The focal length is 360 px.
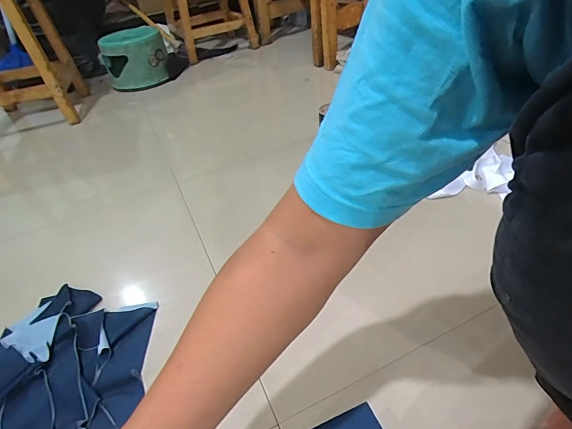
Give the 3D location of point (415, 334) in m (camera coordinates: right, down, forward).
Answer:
(0.175, 0.162, 0.489)

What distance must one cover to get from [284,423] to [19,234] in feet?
2.327

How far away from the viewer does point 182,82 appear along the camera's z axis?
1.333 m

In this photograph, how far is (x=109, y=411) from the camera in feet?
1.465

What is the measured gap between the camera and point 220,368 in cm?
28.8

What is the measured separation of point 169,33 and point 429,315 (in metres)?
1.529

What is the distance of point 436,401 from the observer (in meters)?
0.422

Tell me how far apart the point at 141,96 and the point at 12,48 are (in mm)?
401

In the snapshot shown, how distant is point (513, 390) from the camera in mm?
419

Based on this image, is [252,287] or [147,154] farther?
[147,154]

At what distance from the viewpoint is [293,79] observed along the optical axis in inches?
51.92

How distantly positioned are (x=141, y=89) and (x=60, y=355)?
103.1cm

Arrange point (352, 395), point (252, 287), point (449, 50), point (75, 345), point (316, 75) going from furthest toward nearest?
point (316, 75) → point (75, 345) → point (352, 395) → point (252, 287) → point (449, 50)

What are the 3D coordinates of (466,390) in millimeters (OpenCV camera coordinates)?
(213, 208, 427)

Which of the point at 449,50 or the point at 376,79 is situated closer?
the point at 449,50

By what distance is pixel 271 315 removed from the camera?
29.2 cm

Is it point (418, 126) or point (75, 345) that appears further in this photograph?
point (75, 345)

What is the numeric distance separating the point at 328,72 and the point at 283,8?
60.1 centimetres

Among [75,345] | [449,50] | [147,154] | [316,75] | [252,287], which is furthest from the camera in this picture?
[316,75]

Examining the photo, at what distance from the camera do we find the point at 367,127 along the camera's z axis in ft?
0.735

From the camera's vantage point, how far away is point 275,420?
0.426 meters

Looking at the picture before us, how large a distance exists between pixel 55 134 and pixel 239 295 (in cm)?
108.6

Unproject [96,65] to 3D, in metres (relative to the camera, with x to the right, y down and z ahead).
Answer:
(-0.719, -0.566, 1.373)
